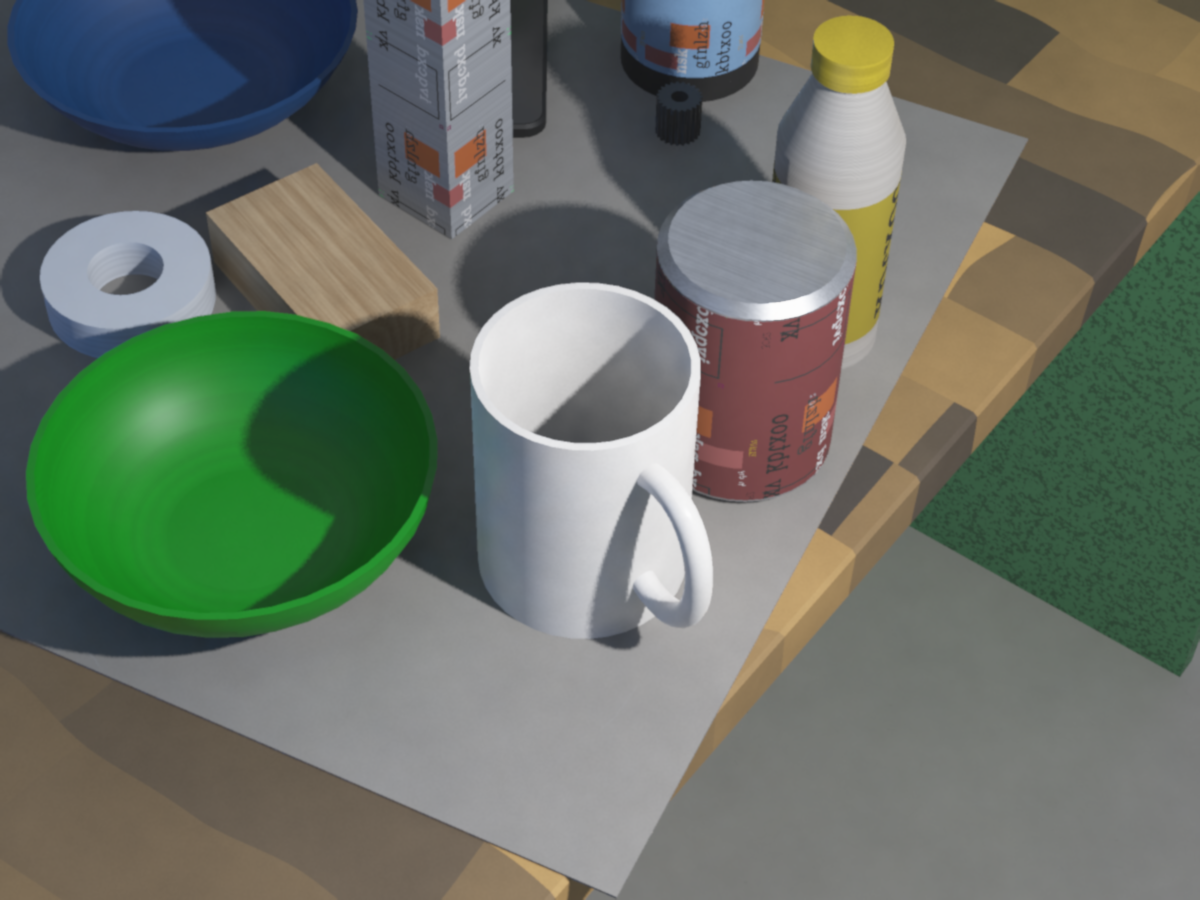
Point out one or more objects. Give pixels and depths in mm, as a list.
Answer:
- bowl (233, 472): 880 mm

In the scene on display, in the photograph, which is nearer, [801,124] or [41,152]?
[801,124]

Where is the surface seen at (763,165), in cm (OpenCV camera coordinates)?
(7.5, -13.0, 101.1)

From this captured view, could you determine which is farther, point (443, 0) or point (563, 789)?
point (443, 0)

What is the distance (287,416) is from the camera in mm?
889

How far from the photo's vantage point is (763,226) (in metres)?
0.824

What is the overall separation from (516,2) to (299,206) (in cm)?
19.2

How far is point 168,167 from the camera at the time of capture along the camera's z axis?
100.4cm

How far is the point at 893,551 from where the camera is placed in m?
1.790

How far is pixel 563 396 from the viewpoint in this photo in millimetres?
846

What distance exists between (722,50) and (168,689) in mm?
402

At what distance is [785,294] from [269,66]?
1.161 ft

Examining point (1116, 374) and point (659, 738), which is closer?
point (659, 738)

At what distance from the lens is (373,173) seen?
1.004 metres

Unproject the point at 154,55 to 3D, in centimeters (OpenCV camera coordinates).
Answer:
(-21.1, -18.7, 105.0)

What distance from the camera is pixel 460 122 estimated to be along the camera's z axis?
3.062 ft

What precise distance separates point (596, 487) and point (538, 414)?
0.288 ft

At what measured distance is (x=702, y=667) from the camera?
2.710ft
